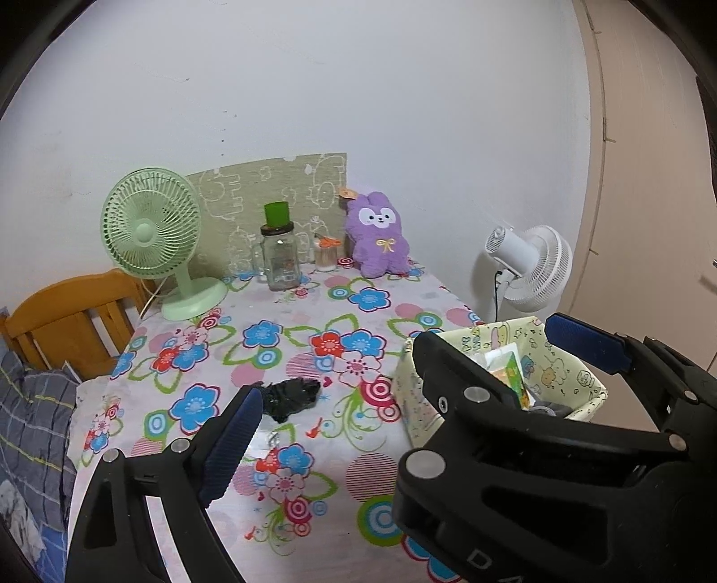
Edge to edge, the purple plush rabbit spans 12 cm.
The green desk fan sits 34 cm from the camera.
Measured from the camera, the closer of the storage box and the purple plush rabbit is the storage box.
